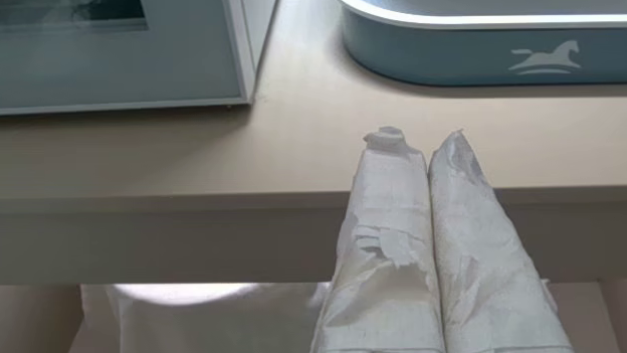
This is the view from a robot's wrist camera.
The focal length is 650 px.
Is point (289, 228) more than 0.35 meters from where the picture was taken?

yes

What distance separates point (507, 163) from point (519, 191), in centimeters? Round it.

3 centimeters

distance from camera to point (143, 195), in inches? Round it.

18 inches

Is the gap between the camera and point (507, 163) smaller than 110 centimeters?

yes

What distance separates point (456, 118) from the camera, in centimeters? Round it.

50 centimeters

